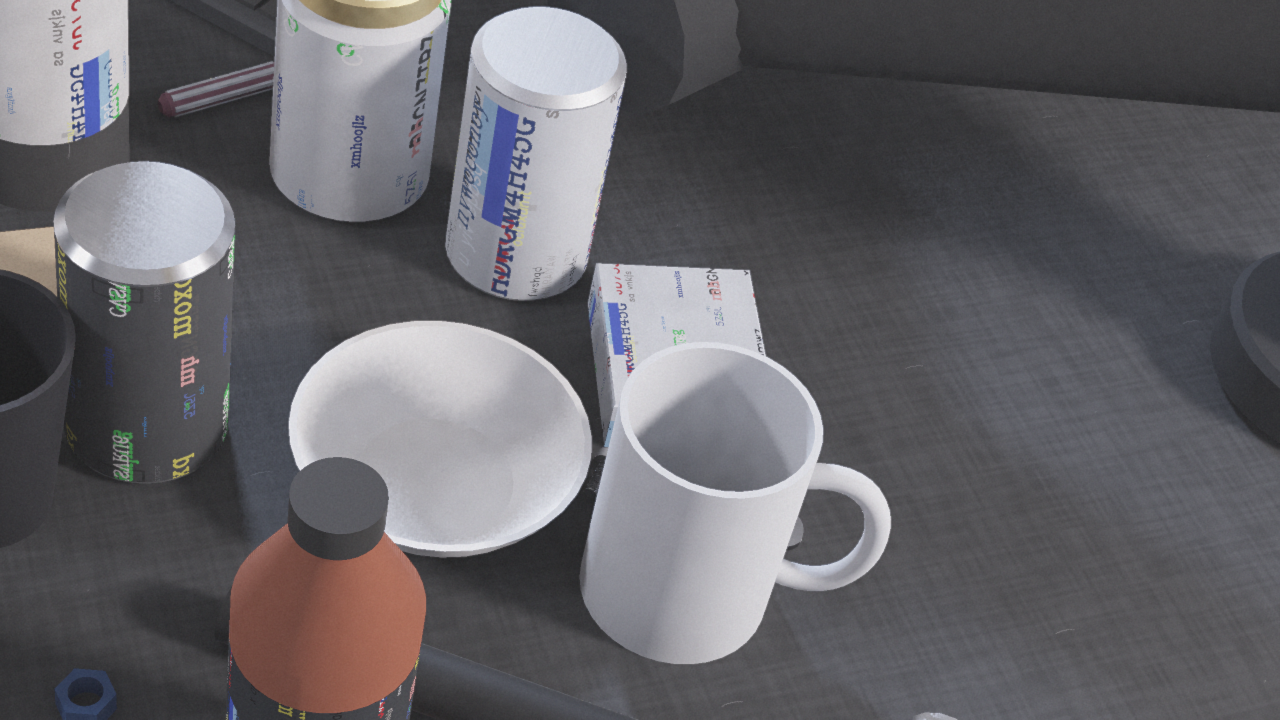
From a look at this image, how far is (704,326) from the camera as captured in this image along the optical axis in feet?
3.056

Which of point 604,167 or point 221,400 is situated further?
point 604,167

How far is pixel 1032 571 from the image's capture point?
35.56 inches

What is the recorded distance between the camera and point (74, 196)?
0.790 meters

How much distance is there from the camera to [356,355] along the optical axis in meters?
0.884

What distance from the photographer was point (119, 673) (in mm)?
795

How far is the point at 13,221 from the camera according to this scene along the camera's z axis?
944mm

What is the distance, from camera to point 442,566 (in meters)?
0.854

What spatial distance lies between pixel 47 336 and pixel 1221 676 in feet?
1.617

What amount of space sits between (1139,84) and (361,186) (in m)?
0.343

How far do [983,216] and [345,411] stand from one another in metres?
0.353

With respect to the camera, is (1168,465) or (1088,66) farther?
(1168,465)

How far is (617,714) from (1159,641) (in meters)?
0.246

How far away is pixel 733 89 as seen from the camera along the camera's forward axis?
1.091m

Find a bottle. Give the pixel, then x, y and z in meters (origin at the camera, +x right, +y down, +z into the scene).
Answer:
(326, 608), at (-0.097, 0.077, 0.653)

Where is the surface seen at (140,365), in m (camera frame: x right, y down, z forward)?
(-0.189, 0.002, 0.801)

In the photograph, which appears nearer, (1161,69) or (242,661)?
(242,661)

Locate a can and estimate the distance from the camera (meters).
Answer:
[533,152], 0.892 meters

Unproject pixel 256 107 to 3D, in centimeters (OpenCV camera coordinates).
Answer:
(-18.5, -12.2, 102.2)
